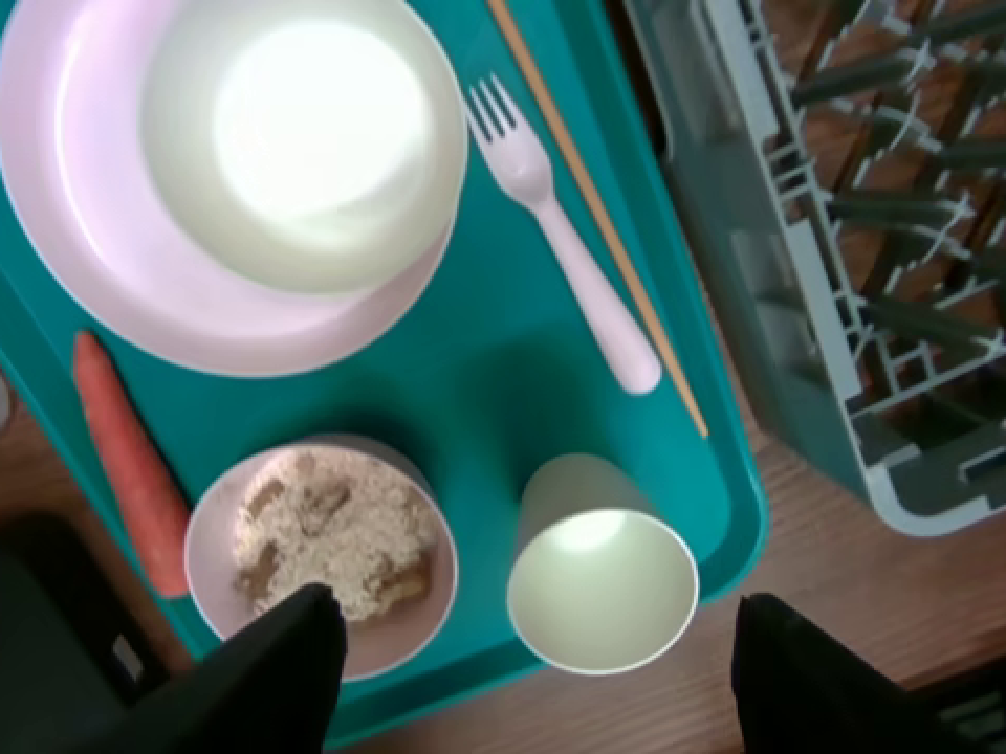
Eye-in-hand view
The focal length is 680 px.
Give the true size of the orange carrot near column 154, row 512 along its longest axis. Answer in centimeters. approx. 12.7 centimeters
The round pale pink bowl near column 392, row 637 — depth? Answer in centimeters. approx. 32.8 centimeters
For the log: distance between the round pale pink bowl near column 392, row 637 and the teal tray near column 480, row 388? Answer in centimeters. approx. 12.8 centimeters
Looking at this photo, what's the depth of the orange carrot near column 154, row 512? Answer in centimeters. approx. 31.3 centimeters
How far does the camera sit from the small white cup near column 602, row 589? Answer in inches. approx. 11.8 inches
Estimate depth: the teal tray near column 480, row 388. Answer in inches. approx. 13.1 inches
